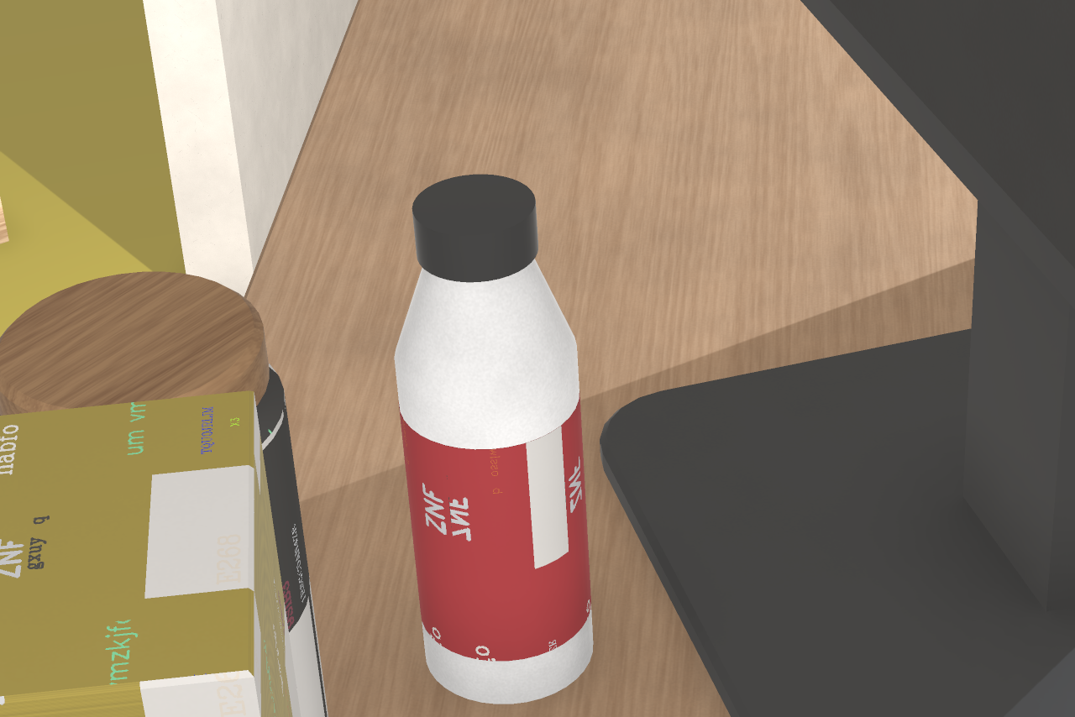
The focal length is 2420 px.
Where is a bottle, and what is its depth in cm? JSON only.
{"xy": [493, 450], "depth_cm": 59.9}
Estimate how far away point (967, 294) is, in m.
0.802
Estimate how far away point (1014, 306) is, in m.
0.629
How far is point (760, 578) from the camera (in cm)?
66.7
